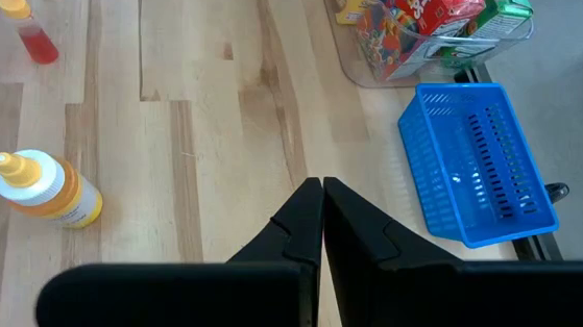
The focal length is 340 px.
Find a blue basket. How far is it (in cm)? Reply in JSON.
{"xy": [481, 160], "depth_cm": 37.5}
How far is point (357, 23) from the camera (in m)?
0.39
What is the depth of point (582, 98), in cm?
190.5
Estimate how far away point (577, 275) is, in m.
0.04
